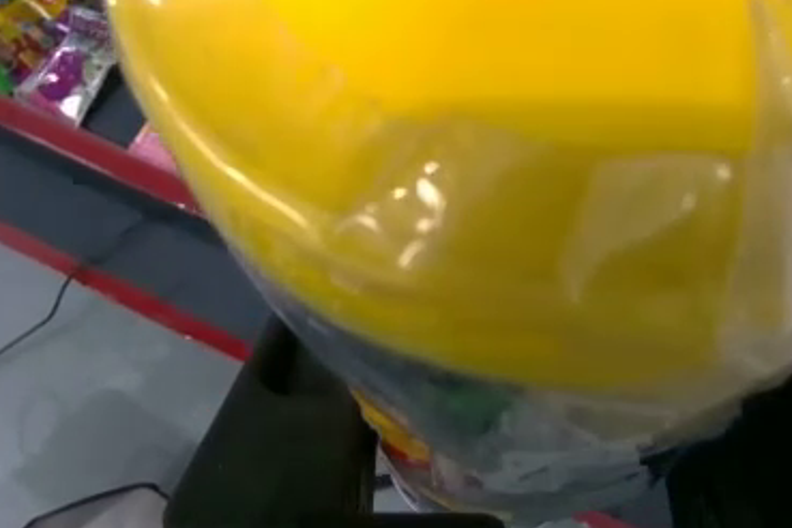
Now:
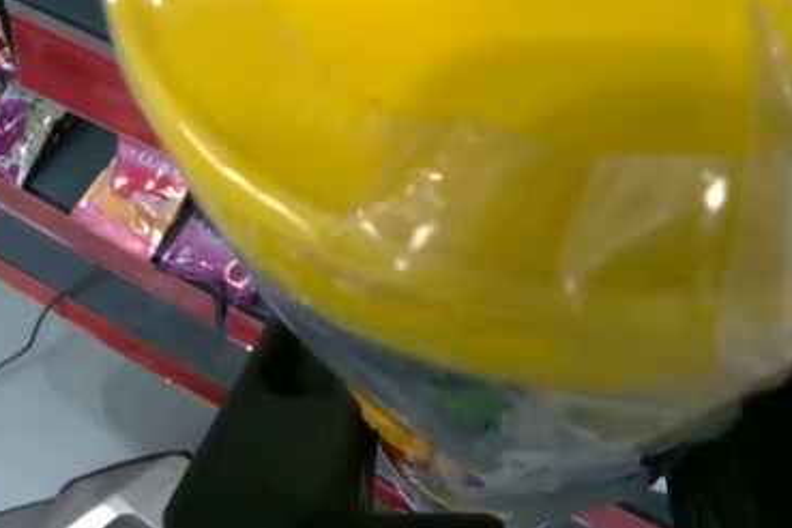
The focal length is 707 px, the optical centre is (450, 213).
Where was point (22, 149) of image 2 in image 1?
[81, 91]
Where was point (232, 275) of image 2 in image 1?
hidden
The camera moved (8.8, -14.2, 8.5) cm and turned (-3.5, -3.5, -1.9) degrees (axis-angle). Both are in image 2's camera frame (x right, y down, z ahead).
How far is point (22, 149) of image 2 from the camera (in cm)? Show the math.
Match in image 1: (81, 91)
Lens distortion: small
Corrected for the turn = (81, 91) rotated by (3.5, 3.5, 1.9) degrees = (135, 39)
Shift in x = 135 - 22 = 113 px
Pixels from centre = 135 - 450 = -315 px
Depth = (focal length * move right - pixels from centre * move ahead) / shift = (707 * 8.8 - (-315) * 8.5) / 113 = (6221.6 - (-2677.5)) / 113 = 8899.1 / 113 = 78.8 cm
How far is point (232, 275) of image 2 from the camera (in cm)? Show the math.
Match in image 1: hidden, so can't triangulate
Estimated depth ≈ 72.2 cm
